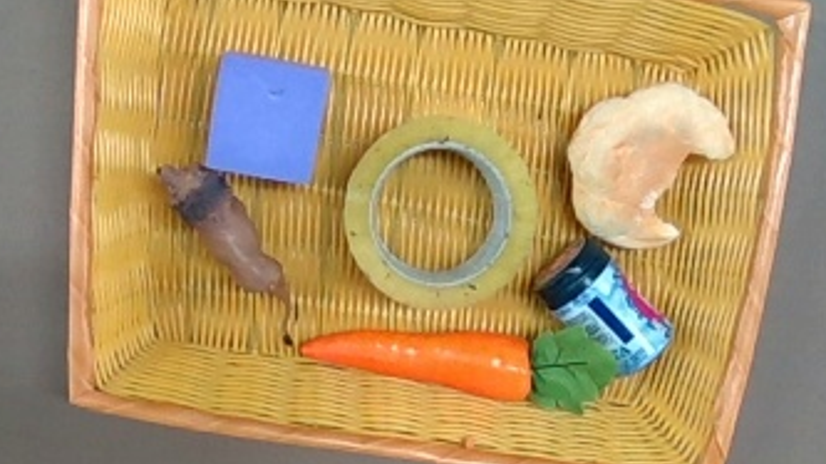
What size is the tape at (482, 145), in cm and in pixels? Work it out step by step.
True size ≈ 11.0 cm
Edge pixels: (346, 212), (537, 212)
Size in pixels = 537 - 346 = 191 px
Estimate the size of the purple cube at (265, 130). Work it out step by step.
True size ≈ 6.4 cm
Edge pixels: (258, 177), (277, 60)
Size in pixels = √((277 - 258)² + (177 - 60)²) = 119 px
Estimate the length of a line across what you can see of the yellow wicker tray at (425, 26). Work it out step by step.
True size ≈ 39.4 cm
Edge pixels: (74, 146), (773, 251)
Size in pixels = √((773 - 74)² + (251 - 146)²) = 707 px
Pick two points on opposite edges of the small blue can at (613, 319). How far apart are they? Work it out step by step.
True size ≈ 8.2 cm
Edge pixels: (559, 257), (650, 361)
Size in pixels = √((650 - 559)² + (361 - 257)²) = 138 px
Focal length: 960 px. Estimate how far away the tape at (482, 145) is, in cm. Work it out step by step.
Depth = focal length × true size / size in pixels = 960 × 11.0 / 191 = 55.3 cm
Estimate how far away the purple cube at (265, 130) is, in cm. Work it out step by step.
Depth = focal length × true size / size in pixels = 960 × 6.4 / 119 = 51.6 cm
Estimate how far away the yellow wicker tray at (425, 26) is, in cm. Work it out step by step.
Depth = focal length × true size / size in pixels = 960 × 39.4 / 707 = 53.5 cm
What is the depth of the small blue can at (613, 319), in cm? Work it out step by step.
Depth = focal length × true size / size in pixels = 960 × 8.2 / 138 = 57.0 cm
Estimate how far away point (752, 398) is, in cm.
62.7
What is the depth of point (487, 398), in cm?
60.2
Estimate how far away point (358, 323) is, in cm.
61.2
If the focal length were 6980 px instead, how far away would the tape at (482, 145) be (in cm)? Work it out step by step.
Depth = focal length × true size / size in pixels = 6980 × 11.0 / 191 = 402.0 cm
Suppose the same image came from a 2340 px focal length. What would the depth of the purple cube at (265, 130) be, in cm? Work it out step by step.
Depth = focal length × true size / size in pixels = 2340 × 6.4 / 119 = 125.8 cm
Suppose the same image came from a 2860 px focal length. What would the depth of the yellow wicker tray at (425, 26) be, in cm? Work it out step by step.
Depth = focal length × true size / size in pixels = 2860 × 39.4 / 707 = 159.4 cm
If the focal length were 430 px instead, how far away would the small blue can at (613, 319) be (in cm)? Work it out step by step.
Depth = focal length × true size / size in pixels = 430 × 8.2 / 138 = 25.6 cm
